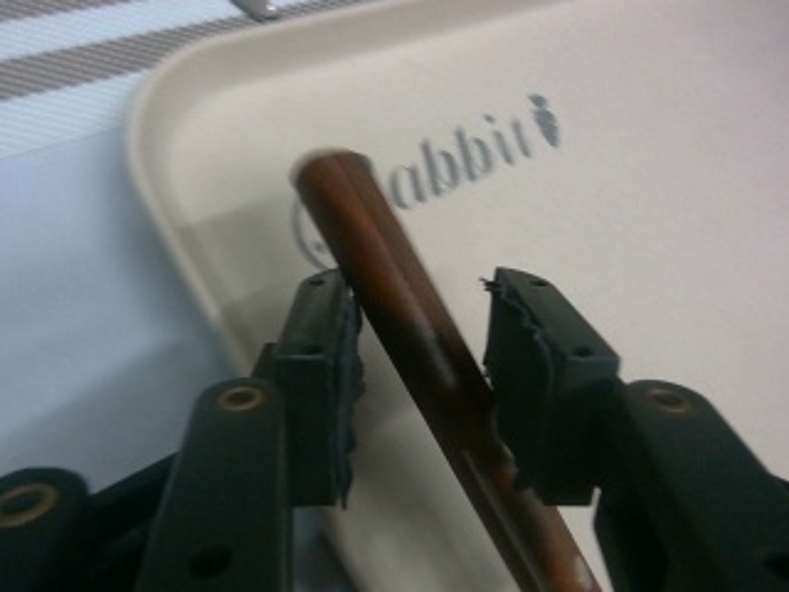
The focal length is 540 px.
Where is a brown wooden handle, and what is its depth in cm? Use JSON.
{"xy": [343, 203], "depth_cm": 9.1}
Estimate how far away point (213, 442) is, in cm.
6.3
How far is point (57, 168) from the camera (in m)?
0.122
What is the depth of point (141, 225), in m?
0.123
